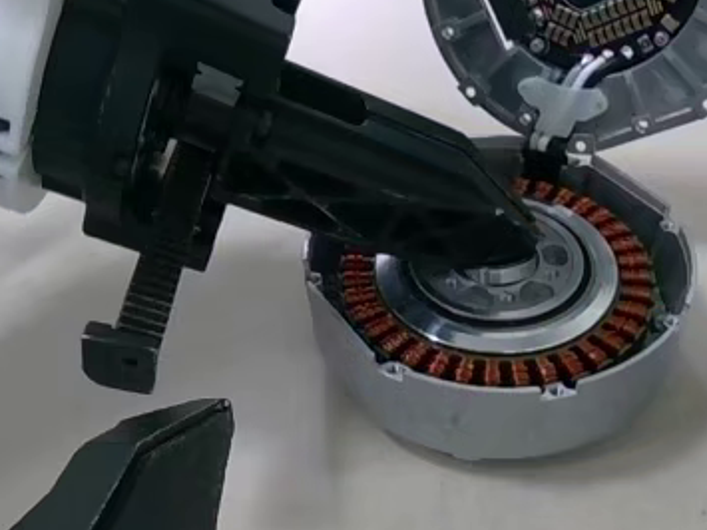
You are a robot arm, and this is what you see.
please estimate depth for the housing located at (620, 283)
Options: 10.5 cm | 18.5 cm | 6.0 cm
18.5 cm

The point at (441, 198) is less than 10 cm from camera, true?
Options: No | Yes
No

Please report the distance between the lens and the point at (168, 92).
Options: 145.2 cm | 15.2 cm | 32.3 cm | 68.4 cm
15.2 cm

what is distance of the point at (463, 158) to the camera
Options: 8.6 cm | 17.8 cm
17.8 cm

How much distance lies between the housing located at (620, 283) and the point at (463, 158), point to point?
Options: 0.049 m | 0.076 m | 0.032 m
0.049 m

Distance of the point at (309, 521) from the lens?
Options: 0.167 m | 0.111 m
0.167 m

